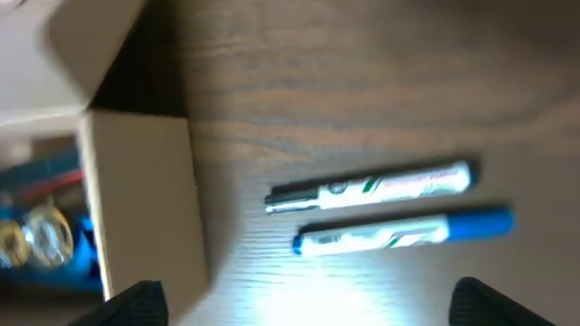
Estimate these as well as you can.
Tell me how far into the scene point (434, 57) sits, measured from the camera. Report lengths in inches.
9.2 inches
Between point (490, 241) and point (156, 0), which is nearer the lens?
Point (490, 241)
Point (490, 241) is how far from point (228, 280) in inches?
7.4 inches
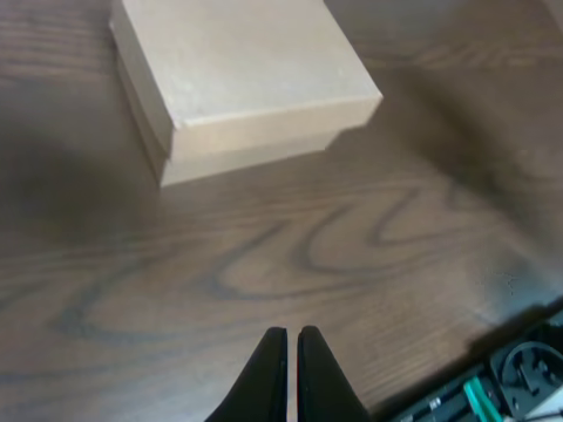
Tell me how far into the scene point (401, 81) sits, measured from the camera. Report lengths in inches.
21.3 inches
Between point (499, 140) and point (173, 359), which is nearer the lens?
Point (173, 359)
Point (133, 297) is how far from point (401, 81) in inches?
17.8 inches
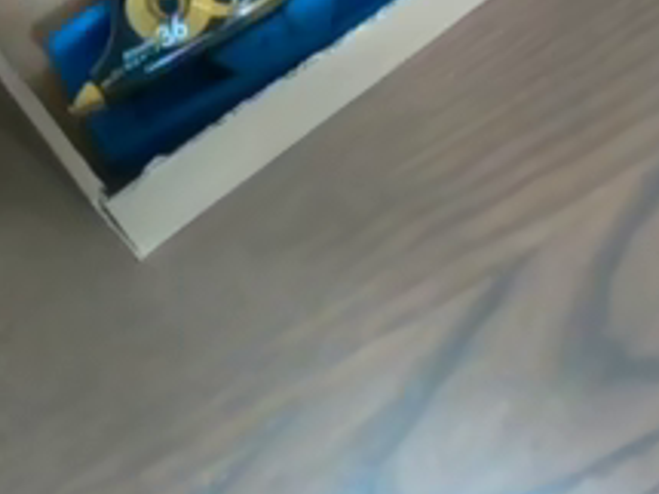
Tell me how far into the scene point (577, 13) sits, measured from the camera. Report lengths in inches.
14.8 inches
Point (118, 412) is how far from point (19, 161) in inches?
3.9 inches
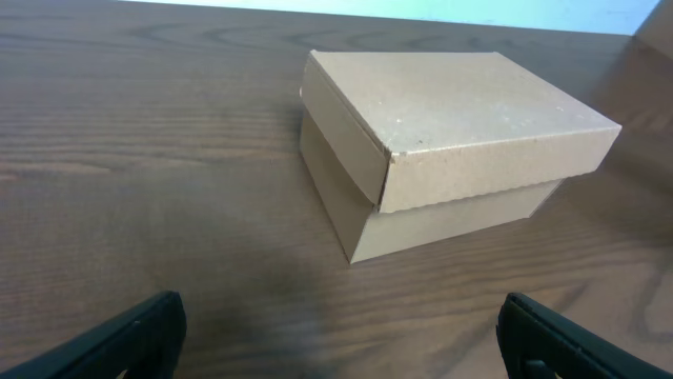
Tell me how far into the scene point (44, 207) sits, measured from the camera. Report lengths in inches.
9.6 inches
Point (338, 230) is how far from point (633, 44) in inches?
37.5 inches
